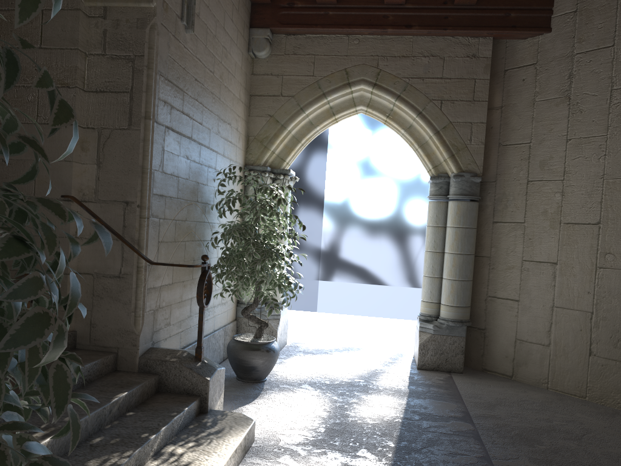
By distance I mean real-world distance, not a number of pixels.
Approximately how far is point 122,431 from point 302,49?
3.71 meters

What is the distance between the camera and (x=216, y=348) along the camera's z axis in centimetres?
440

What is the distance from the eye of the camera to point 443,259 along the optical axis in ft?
16.1

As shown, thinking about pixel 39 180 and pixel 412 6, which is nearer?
pixel 39 180

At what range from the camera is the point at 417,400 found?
3852 millimetres

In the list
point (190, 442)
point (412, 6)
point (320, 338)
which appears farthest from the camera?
point (320, 338)

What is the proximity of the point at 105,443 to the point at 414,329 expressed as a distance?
17.0 feet

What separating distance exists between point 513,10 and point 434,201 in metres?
1.70

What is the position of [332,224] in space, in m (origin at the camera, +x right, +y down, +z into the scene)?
(0.27, -0.42, 6.75)

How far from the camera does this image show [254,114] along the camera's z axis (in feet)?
16.2

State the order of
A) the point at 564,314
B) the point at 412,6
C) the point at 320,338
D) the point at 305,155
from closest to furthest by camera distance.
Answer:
the point at 564,314 → the point at 412,6 → the point at 320,338 → the point at 305,155

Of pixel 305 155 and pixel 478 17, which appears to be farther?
pixel 305 155

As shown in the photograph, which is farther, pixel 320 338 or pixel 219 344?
pixel 320 338

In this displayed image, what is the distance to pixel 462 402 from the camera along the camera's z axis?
3.88m

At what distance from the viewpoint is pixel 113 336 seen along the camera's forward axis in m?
3.02

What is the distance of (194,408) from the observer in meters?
2.88

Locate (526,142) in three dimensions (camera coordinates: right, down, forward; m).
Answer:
(1.85, -0.98, 4.60)

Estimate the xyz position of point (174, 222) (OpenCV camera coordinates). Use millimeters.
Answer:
(-857, -222, 3397)

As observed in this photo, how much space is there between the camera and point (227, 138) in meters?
4.35

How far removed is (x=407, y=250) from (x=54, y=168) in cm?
454

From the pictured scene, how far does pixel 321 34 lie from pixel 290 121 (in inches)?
32.2

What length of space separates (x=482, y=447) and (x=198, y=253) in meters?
2.25

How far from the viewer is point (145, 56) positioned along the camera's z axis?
2944 millimetres
